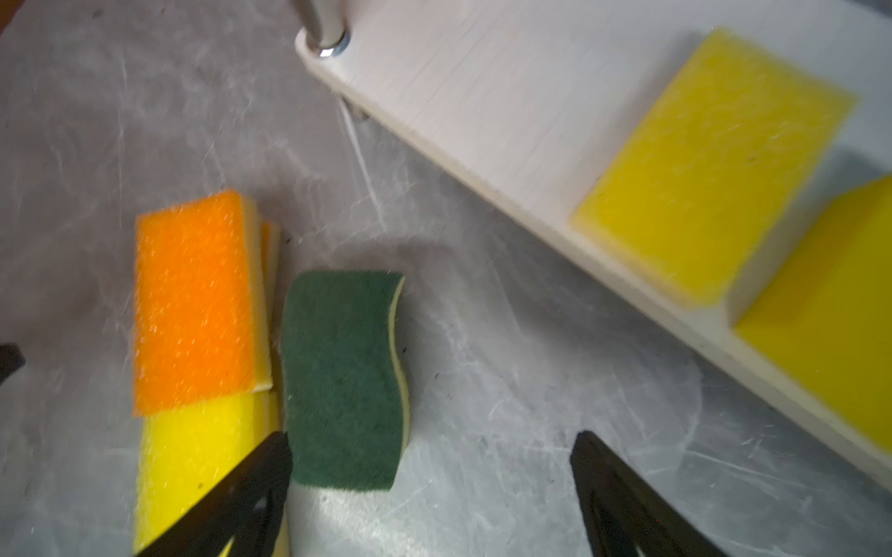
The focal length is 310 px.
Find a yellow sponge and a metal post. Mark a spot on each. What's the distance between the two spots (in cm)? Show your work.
Yellow sponge: at (720, 155), depth ≈ 14.1 cm
Metal post: at (330, 22), depth ≈ 19.0 cm
Difference in the image plane ≈ 21.4 cm
Depth difference = 19.0 − 14.1 = 4.9 cm
Straight-line distance = √(difference in the image plane² + depth difference²) = √(21.4² + 4.9²) = 22.0 cm
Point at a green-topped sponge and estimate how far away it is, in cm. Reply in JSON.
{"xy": [342, 370], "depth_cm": 17.5}
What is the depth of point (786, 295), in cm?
13.2
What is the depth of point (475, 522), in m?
0.199
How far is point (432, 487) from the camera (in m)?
0.206
